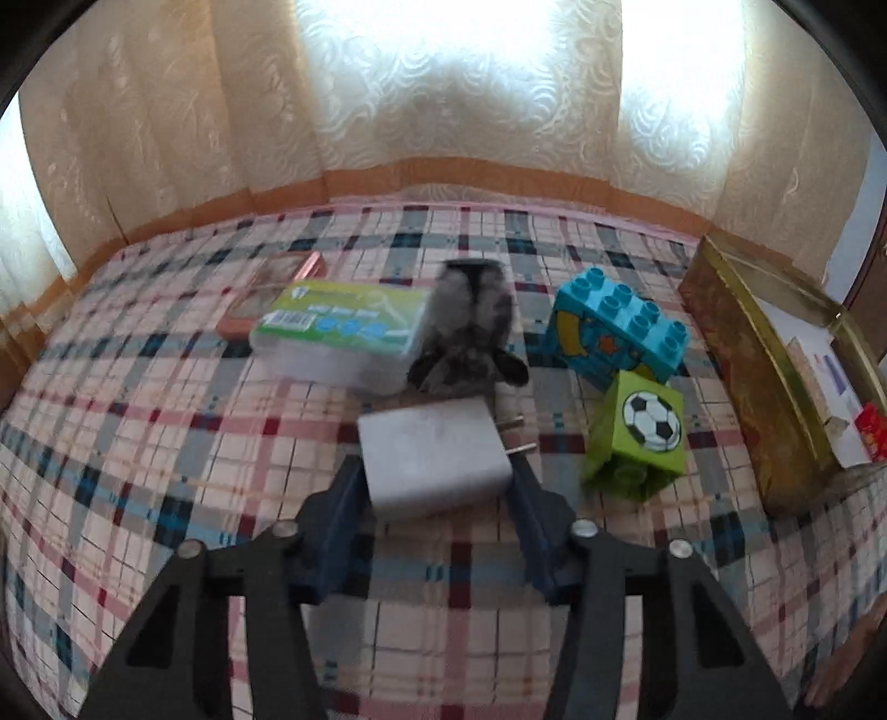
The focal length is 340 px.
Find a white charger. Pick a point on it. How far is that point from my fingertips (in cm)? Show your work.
Where the fingertips would meet: pixel (432, 467), depth ≈ 13.1 cm
White charger: pixel (429, 458), depth ≈ 10.5 cm
Ahead = object depth - fingertip depth = 10.5 - 13.1 = -2.6 cm
Right of the fingertips ≈ -0.1 cm
Down from the fingertips ≈ -0.9 cm
Distance = √(ahead² + right² + down²) = √((-2.6)² + (-0.1)² + (-0.9)²) = 2.8 cm
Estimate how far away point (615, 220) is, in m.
0.27
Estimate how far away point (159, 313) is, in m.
0.20
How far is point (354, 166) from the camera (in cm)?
26.0
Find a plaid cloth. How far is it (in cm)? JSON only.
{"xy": [146, 433], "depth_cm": 13.4}
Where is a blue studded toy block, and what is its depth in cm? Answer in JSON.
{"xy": [605, 331], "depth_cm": 13.3}
